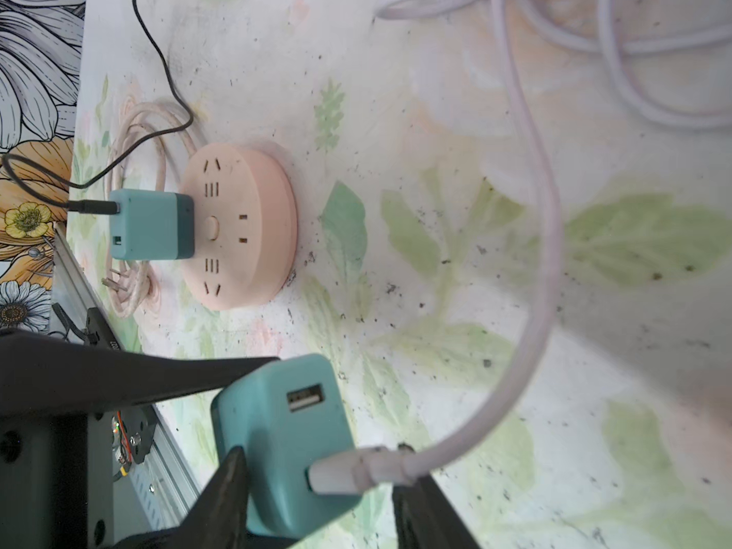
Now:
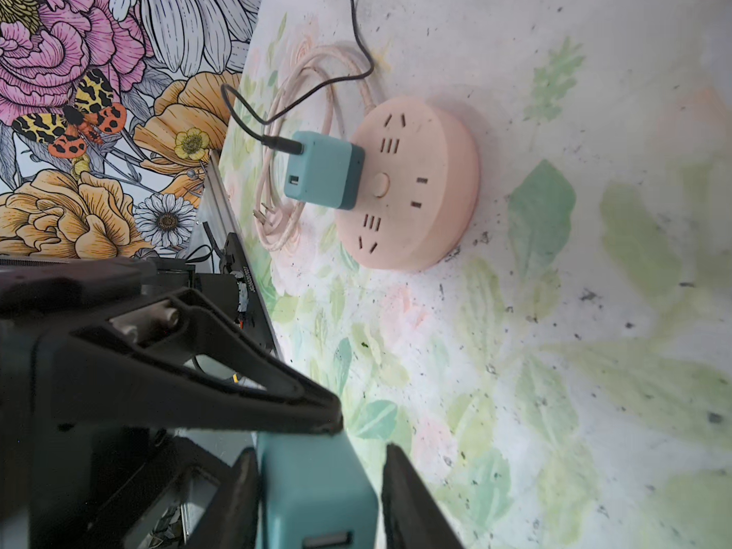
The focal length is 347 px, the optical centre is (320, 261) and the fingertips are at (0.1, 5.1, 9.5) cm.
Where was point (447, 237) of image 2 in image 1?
[280, 264]
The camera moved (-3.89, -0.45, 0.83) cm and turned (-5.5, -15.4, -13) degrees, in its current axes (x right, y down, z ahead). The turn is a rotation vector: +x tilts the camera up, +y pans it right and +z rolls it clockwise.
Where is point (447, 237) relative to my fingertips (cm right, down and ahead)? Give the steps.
Match in image 1: (280, 264)
Lens distortion: small
With the camera's turn undone = (280, 264) rotated by (5.5, 15.4, 13) degrees = (377, 232)
Shift in x = 377 - 447 = -70 px
Pixels from centre = 377 - 320 = 57 px
Depth = (focal length × move right - pixels from centre × move ahead) / shift = (347 × (-3.89) - 57 × 0.83) / (-70) = (-1349.83 - 47.31) / (-70) = -1397.14 / (-70) = 20.0 cm
Right of the camera = (x - centre x) × depth / focal length = (447 - 320) × 20.0 / 347 = 7.3 cm
Down from the camera = (y - centre y) × depth / focal length = (237 - 261) × 20.0 / 347 = -1.4 cm
From the fingertips = (right, down, depth) - fingertips = (7.3, -1.4, 20.0) - (0.1, 5.1, 9.5) = (7.2, -6.5, 10.5) cm
Would closing now pinch that exact spot? no
